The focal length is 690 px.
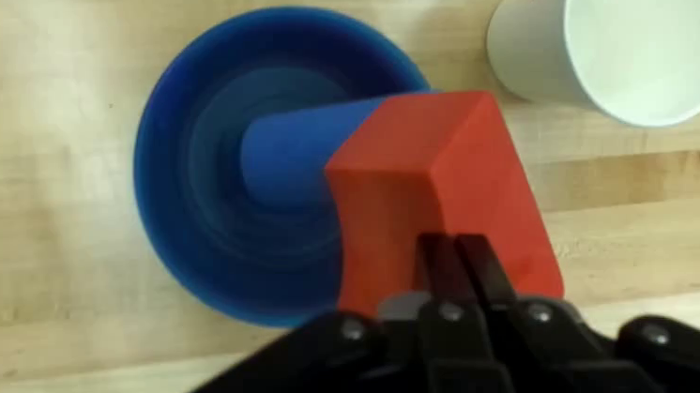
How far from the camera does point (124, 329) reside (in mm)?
316

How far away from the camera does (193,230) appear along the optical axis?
28.0 cm

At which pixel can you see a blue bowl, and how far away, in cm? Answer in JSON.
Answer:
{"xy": [183, 179], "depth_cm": 27.8}

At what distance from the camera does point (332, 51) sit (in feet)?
0.885

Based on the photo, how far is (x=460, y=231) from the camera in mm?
168

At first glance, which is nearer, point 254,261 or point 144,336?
point 254,261

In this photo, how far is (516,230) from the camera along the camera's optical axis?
181 mm

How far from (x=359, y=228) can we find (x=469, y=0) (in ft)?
0.641

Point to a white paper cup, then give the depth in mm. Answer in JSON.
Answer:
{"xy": [657, 18], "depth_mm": 291}

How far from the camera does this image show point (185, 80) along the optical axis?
255 millimetres

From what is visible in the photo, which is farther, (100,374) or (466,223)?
(100,374)

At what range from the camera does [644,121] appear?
10.57 inches

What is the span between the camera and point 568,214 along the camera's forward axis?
36.3cm

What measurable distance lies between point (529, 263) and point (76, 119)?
0.707 feet

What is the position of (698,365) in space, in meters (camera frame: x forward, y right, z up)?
(0.111, 0.056, -0.027)

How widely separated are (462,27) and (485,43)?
0.015m

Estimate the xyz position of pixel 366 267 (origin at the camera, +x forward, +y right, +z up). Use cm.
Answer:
(18.1, 0.4, -1.9)

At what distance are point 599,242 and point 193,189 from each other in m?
0.217

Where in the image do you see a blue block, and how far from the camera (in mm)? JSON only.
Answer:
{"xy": [285, 149], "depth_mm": 252}

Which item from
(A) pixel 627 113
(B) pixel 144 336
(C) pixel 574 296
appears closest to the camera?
(A) pixel 627 113

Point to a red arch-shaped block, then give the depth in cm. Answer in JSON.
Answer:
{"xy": [501, 206], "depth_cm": 17.8}
